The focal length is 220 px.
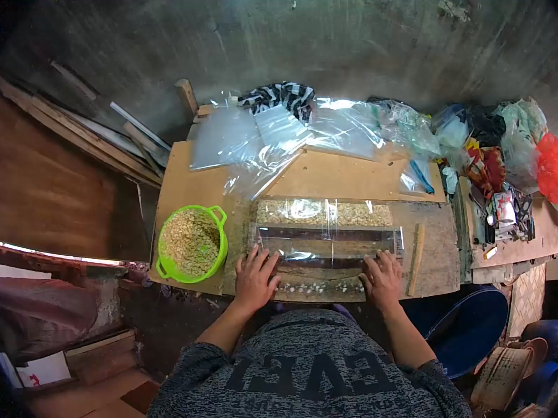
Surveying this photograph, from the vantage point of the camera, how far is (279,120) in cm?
72.7

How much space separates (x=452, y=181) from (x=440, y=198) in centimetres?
11.3

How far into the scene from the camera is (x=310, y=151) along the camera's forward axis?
27.06 inches

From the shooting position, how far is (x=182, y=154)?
735mm

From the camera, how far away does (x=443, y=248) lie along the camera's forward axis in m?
0.526

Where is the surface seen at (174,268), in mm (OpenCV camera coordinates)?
(-298, 168, 540)

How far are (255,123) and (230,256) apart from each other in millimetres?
472

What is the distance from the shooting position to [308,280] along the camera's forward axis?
1.801 feet

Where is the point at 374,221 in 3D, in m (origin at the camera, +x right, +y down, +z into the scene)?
(0.256, 0.033, 0.540)

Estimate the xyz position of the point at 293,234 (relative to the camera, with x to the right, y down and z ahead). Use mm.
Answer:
(40, 70, 588)

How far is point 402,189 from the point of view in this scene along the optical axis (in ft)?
2.031

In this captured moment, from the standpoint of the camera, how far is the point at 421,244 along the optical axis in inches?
21.15

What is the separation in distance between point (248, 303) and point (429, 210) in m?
0.596

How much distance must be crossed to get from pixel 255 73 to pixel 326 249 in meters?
0.635

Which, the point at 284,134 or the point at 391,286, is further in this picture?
the point at 284,134

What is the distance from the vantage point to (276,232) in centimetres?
58.9

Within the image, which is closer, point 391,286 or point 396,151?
point 391,286

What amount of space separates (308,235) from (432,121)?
27.52 inches

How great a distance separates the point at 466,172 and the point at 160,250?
3.508 ft

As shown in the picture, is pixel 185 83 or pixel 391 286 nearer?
pixel 391 286

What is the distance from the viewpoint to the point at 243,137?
0.717 metres
